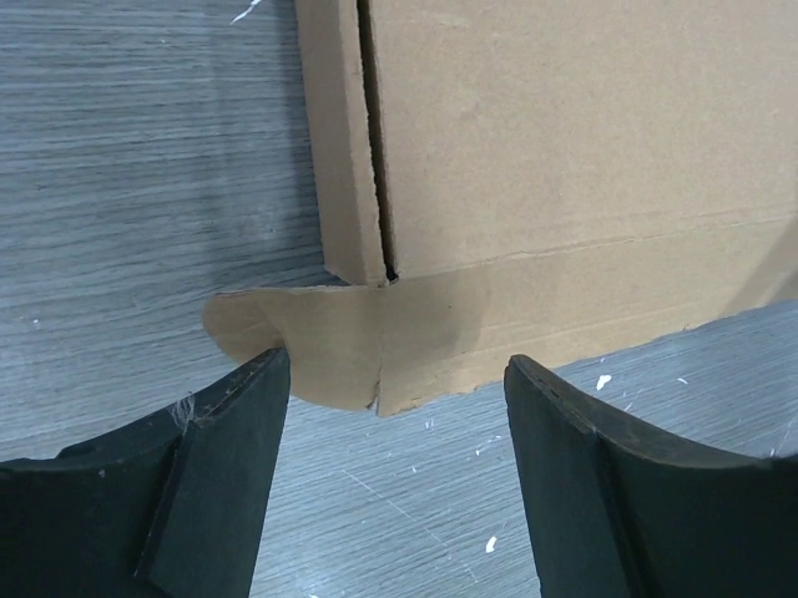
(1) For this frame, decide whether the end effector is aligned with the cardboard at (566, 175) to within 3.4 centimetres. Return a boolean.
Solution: False
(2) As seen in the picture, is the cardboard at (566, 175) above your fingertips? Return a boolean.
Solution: True.
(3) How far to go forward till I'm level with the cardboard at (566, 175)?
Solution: 4.9 centimetres in the pointing direction.
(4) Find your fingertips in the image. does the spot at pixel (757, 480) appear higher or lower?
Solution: In the image, the spot at pixel (757, 480) appears lower than the fingertips.
